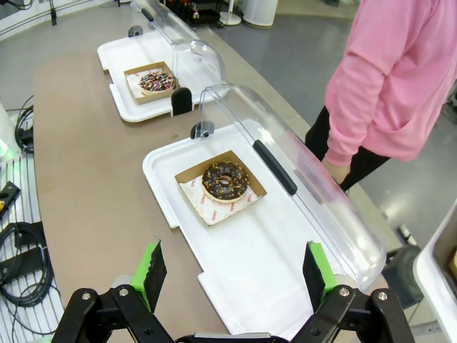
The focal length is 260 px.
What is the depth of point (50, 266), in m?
0.51
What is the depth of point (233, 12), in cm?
321.6
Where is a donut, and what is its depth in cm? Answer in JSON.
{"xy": [224, 180], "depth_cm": 52.2}
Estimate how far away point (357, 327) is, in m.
0.08
